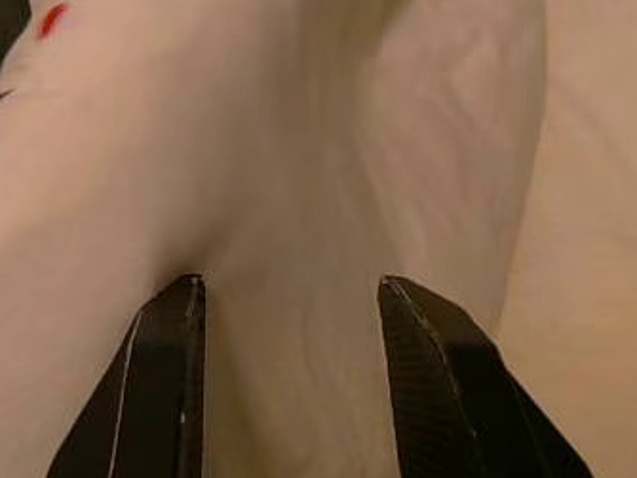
(1) Say the depth of the point at (181, 475). Roughly is fine.
Solution: About 8 cm
(2) Which of the point at (453, 139) and the point at (122, 334) is the camera farther from?
Solution: The point at (453, 139)
(3) For this photo, is the point at (535, 75) or the point at (115, 379) closer to the camera?
Solution: The point at (115, 379)
